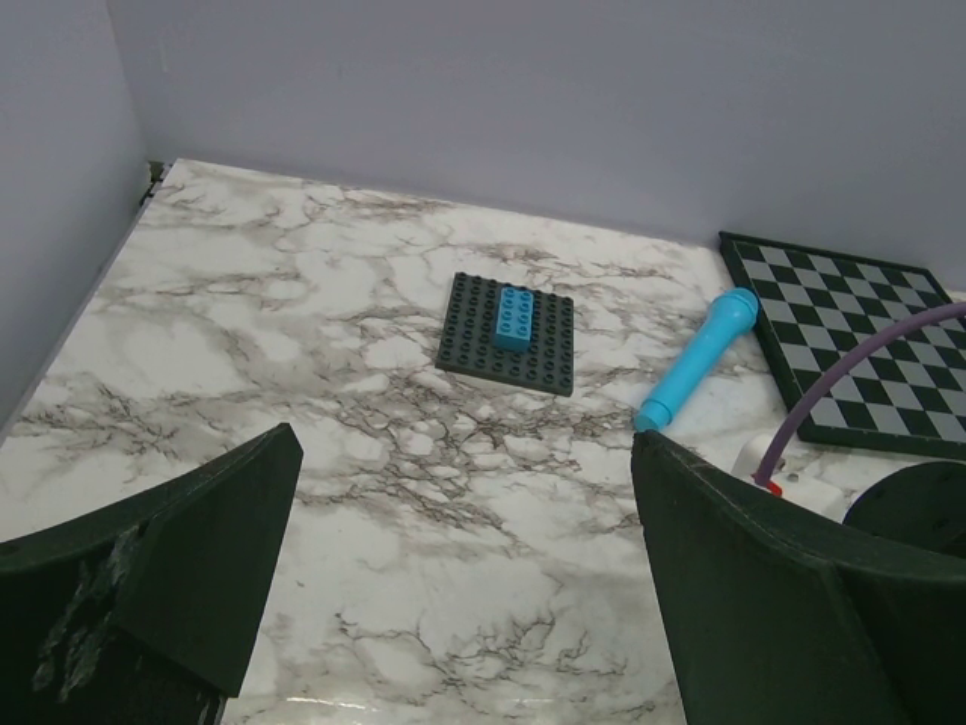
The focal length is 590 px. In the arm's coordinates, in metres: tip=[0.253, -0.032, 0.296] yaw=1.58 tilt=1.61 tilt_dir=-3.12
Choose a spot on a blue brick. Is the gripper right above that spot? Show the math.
Blue brick: pixel (515, 317)
Spot straight below the gripper: (377, 711)
Gap right in the picture ≈ 0.086 m
Gap up in the picture ≈ 0.325 m
Picture right, in the arm's axes = (cos(yaw), sin(yaw)) = (cos(1.58), sin(1.58)) = (-0.009, 1.000)
Picture up, in the arm's axes = (-sin(yaw), cos(yaw)) = (-1.000, -0.009)
Move = gap right × picture right + gap up × picture up = 0.086 × (-0.009, 1.000) + 0.325 × (-1.000, -0.009) = (-0.326, 0.083) m
Goal = tip + move = (0.253, -0.032) + (-0.326, 0.083) = (-0.073, 0.051) m
Length of the move = √((-0.326)² + 0.083²) = 0.336 m
Lined up (within 0.02 m)? 0.336 ≥ 0.02, so no
